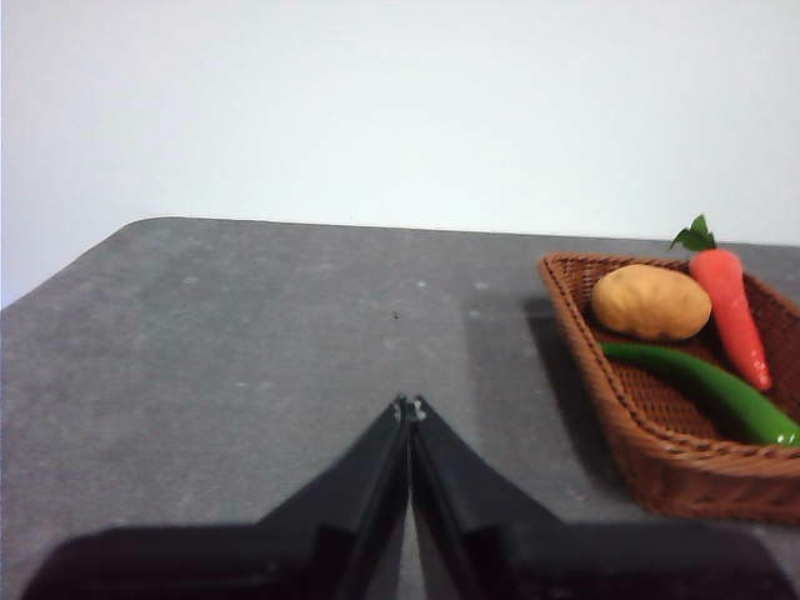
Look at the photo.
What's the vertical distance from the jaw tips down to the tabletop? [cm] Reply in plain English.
The fingertips are 15.3 cm off the tabletop.
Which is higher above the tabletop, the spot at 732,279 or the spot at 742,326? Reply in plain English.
The one that's higher is the spot at 732,279.
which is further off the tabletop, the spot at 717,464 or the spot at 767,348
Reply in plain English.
The one that's higher is the spot at 717,464.
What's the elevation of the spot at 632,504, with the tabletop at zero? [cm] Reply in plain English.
Measured up from the tabletop, the spot at 632,504 is at 0.0 cm.
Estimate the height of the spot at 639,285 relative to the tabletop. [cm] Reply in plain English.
Relative to the tabletop, the height of the spot at 639,285 is 6.2 cm.
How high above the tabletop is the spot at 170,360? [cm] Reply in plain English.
Measured up from the tabletop, the spot at 170,360 is at 0.0 cm.
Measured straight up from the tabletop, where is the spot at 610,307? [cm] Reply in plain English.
Measured up from the tabletop, the spot at 610,307 is at 4.1 cm.
